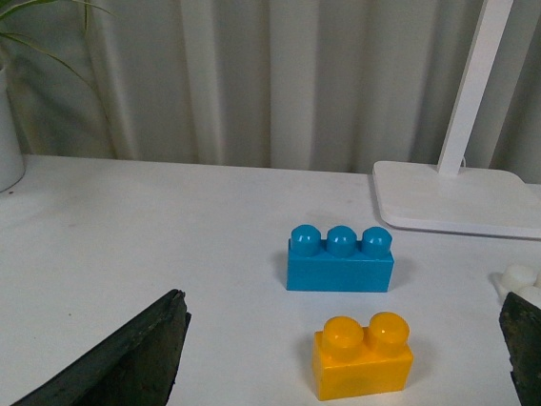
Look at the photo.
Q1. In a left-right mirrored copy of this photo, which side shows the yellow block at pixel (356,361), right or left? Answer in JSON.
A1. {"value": "left"}

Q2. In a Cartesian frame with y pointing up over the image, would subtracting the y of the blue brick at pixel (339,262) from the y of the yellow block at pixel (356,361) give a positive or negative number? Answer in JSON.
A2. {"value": "negative"}

